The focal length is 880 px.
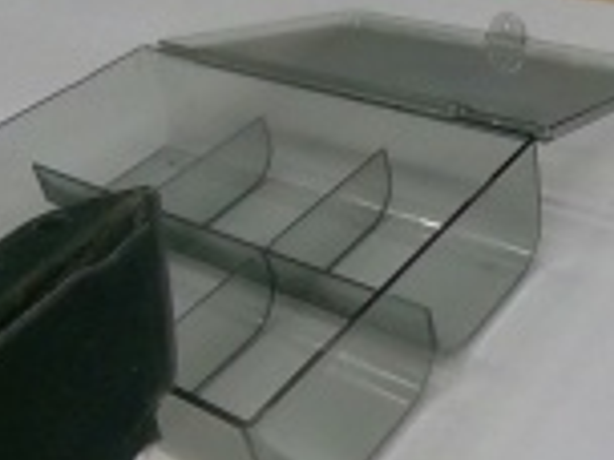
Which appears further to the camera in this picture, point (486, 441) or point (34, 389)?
point (486, 441)

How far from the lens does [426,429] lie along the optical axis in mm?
235

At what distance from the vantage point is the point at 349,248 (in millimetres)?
304

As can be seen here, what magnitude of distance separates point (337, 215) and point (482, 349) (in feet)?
0.28

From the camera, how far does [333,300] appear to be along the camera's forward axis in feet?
0.85

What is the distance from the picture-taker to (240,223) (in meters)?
0.33

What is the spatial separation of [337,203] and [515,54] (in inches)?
5.20

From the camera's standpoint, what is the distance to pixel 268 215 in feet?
1.08

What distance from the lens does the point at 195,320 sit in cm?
29.1

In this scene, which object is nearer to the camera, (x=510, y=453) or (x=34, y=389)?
(x=34, y=389)

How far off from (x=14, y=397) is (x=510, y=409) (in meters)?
0.18

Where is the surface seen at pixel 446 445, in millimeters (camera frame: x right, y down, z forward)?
(36, 56, 228)

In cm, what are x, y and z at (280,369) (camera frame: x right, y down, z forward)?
(-0.6, 4.0, 26.5)

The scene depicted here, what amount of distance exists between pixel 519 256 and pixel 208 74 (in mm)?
146

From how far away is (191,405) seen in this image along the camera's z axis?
0.20m

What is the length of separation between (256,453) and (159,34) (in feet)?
1.11

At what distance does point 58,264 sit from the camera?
0.08m

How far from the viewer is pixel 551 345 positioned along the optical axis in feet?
0.81

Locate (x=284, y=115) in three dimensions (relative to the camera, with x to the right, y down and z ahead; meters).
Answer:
(-0.007, -0.042, 0.330)

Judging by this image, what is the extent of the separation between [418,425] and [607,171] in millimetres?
126
